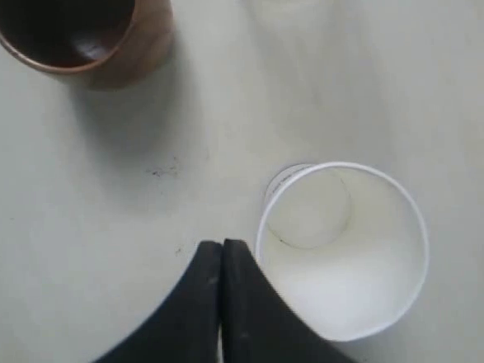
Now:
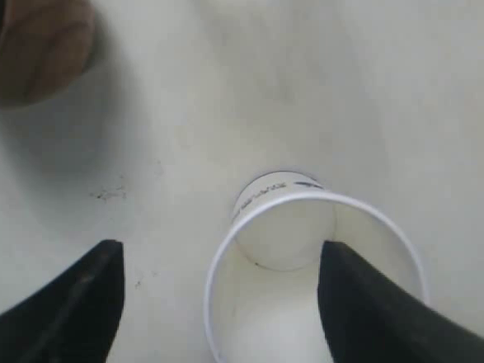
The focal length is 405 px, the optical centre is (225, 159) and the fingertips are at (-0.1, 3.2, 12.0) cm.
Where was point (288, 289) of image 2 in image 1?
[310, 261]
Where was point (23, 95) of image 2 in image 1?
[124, 78]
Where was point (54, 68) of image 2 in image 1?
[148, 59]
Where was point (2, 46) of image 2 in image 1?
[127, 37]
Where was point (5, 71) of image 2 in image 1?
[122, 57]
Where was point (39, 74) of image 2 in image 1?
[137, 65]
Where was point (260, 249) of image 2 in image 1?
[286, 226]
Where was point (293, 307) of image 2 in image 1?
[315, 275]
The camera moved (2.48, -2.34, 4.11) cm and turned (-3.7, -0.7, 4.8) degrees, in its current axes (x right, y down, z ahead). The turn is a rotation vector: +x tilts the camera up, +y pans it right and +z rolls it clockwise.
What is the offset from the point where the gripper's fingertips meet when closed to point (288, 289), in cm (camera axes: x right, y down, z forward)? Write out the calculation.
Same point in image 1: (310, 261)
Lens distortion: small
With the camera's turn undone = (310, 261) rotated by (3.7, 0.7, -4.8) degrees = (321, 226)
Disparity in y = 226 - 289 = -63 px
Pixels from centre = 226 - 159 = 67 px
Depth = (focal length × move down - pixels from centre × move ahead) / disparity = (405 × (-2.34) - 67 × 4.11) / (-63) = (-947.7 - 275.37) / (-63) = -1223.07 / (-63) = 19.4 cm
Right of the camera = (x - centre x) × depth / focal length = (288 - 225) × 19.4 / 405 = 3.0 cm
Down from the camera = (y - centre y) × depth / focal length = (289 - 159) × 19.4 / 405 = 6.2 cm
Offset = (right, down, depth) - fingertips = (3.0, 6.2, 19.4) - (-0.1, 3.2, 12.0) = (3.1, 3.0, 7.4) cm
If I closed now, would that point be between the fingertips? no
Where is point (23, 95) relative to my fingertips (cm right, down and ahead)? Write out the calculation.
Same point in image 1: (124, 78)
Lens distortion: small
With the camera's turn undone = (124, 78) rotated by (3.7, 0.7, -4.8) degrees = (120, 59)
Disparity in x = 120 - 23 = 97 px
Pixels from centre = 120 - 225 = -105 px
Depth = (focal length × move right - pixels from centre × move ahead) / disparity = (405 × 2.48 - (-105) × 4.11) / 97 = (1004.4 - (-431.55)) / 97 = 1435.95 / 97 = 14.8 cm
Right of the camera = (x - centre x) × depth / focal length = (23 - 225) × 14.8 / 405 = -7.4 cm
Down from the camera = (y - centre y) × depth / focal length = (95 - 159) × 14.8 / 405 = -2.3 cm
Offset = (right, down, depth) - fingertips = (-7.4, -2.3, 14.8) - (-0.1, 3.2, 12.0) = (-7.3, -5.5, 2.8) cm
If I closed now, would that point be between the fingertips? no
